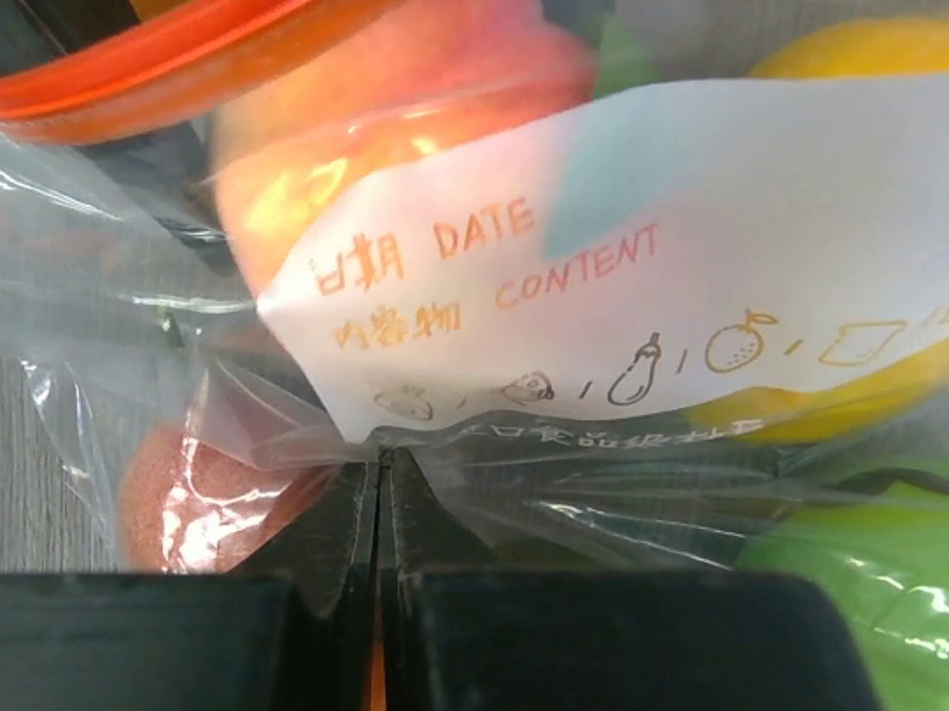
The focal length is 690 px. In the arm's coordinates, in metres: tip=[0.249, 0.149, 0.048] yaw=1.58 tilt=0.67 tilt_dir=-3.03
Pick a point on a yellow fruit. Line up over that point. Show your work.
Yellow fruit: at (916, 375)
Spot straight below the gripper: (391, 418)
Error right in the picture ≈ 0.087 m
Error up in the picture ≈ 0.026 m
Picture right, in the arm's axes = (cos(yaw), sin(yaw)) = (cos(1.58), sin(1.58)) = (-0.009, 1.000)
Picture up, in the arm's axes = (-sin(yaw), cos(yaw)) = (-1.000, -0.009)
Move = error right × picture right + error up × picture up = 0.087 × (-0.009, 1.000) + 0.026 × (-1.000, -0.009) = (-0.027, 0.087) m
Goal = tip + move = (0.249, 0.149) + (-0.027, 0.087) = (0.222, 0.236) m
Distance to move = √((-0.027)² + 0.087²) = 0.091 m
Lined up before moving (within 0.02 m)? 0.091 ≥ 0.02, so no
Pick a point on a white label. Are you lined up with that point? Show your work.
White label: at (652, 249)
Spot straight below the gripper: (391, 418)
Error right in the picture ≈ 0.040 m
Error up in the picture ≈ 0.046 m
Picture right, in the arm's axes = (cos(yaw), sin(yaw)) = (cos(1.58), sin(1.58)) = (-0.009, 1.000)
Picture up, in the arm's axes = (-sin(yaw), cos(yaw)) = (-1.000, -0.009)
Move = error right × picture right + error up × picture up = 0.040 × (-0.009, 1.000) + 0.046 × (-1.000, -0.009) = (-0.046, 0.040) m
Goal = tip + move = (0.249, 0.149) + (-0.046, 0.040) = (0.203, 0.189) m
Distance to move = √((-0.046)² + 0.040²) = 0.061 m
Lined up (within 0.02 m)? 0.061 ≥ 0.02, so no
